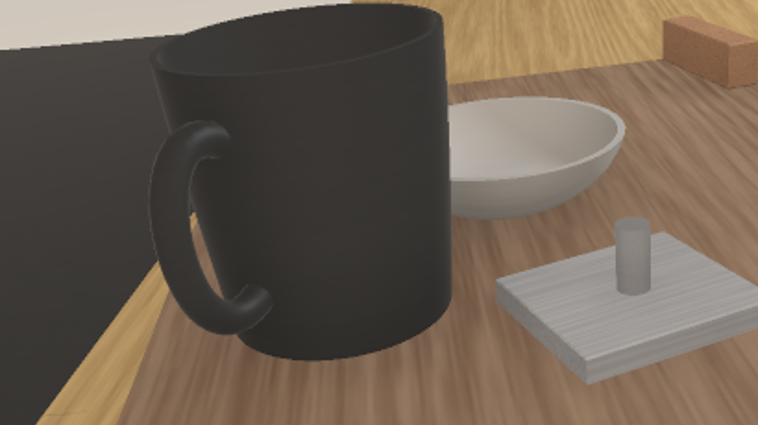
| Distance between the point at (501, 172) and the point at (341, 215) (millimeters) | 152 |
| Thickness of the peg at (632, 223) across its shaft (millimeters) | 10 |
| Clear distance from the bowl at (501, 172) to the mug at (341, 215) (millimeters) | 10 |
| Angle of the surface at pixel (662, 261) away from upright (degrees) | 90 |
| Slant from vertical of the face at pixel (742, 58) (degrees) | 0 |
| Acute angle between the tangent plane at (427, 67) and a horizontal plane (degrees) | 88 |
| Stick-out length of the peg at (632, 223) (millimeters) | 21 |
